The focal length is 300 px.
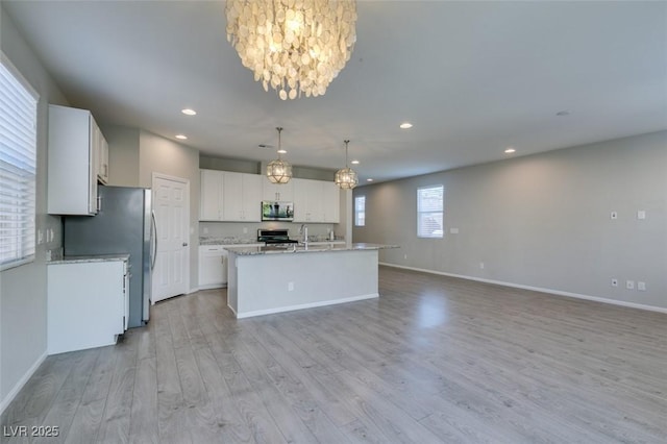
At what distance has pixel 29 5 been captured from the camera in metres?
2.02

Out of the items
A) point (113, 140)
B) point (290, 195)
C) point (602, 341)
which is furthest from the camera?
point (290, 195)

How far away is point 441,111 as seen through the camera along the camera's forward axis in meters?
3.79

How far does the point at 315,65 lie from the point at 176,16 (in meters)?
1.14

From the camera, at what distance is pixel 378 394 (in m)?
2.30

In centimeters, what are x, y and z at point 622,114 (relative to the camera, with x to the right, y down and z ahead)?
(367, -137, 385)

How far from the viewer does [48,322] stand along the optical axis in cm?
290

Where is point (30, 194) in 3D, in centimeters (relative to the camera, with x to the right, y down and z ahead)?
(-251, -23, 252)

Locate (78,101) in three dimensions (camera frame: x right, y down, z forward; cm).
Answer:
(-296, -140, 353)

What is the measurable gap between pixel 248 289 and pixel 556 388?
3.45 m

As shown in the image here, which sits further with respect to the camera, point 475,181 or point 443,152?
point 475,181

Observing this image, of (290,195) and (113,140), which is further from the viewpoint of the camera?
(290,195)

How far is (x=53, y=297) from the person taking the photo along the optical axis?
2.92 m

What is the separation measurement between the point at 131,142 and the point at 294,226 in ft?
12.4

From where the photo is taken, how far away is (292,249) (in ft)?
15.0

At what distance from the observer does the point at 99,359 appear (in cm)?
287

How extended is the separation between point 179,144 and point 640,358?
6724mm

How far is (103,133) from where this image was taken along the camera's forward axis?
14.1 feet

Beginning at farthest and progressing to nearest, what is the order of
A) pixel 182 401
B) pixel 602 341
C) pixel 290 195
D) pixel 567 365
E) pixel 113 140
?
1. pixel 290 195
2. pixel 113 140
3. pixel 602 341
4. pixel 567 365
5. pixel 182 401

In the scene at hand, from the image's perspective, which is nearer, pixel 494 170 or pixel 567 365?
pixel 567 365

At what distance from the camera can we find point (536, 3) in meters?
1.95

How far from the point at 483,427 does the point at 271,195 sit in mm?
5765

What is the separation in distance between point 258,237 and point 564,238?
6.06 metres
